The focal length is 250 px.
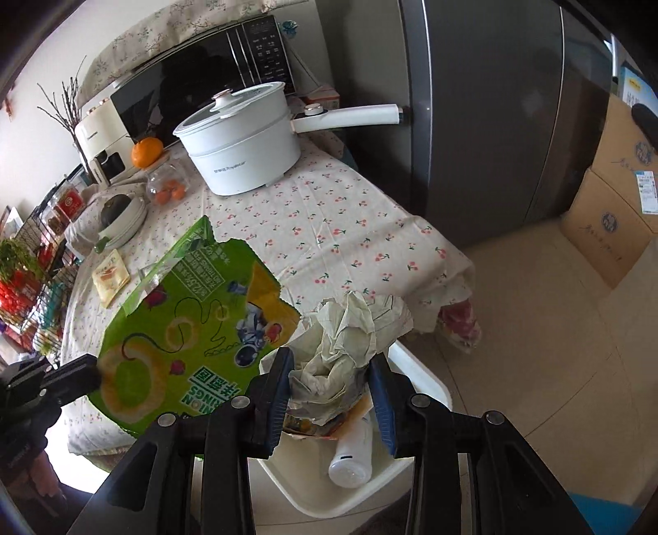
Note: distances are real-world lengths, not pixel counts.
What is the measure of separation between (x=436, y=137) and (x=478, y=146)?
111 mm

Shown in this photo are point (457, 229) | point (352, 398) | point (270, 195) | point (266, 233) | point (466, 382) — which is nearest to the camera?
point (352, 398)

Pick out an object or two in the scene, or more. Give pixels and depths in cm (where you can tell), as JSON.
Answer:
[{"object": "white electric pot", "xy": [243, 148], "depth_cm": 36.5}, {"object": "white plastic bottle", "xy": [352, 457], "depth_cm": 24.5}, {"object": "crumpled paper wad", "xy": [350, 338], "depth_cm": 11.5}, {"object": "yellow food pouch", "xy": [110, 278]}, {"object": "bin", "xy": [428, 383], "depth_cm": 26.9}]

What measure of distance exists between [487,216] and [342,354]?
636 millimetres

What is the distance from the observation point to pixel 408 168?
49.6cm

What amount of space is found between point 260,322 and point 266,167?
0.338m

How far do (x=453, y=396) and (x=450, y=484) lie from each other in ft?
1.711

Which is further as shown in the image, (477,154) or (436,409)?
(477,154)

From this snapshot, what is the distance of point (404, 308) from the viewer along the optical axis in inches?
4.75

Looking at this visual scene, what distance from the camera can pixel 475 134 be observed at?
0.356 m

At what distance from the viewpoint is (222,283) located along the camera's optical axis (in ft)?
0.545

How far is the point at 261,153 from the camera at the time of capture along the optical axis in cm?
38.9

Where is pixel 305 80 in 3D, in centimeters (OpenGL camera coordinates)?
(-6.8, 56.2, -50.6)

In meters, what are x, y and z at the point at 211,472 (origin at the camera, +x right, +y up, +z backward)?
(-0.030, -0.047, -0.047)

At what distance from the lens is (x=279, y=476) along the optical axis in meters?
0.232

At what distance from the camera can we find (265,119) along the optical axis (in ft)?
1.145

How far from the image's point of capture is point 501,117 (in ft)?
1.068

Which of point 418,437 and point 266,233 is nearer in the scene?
point 418,437
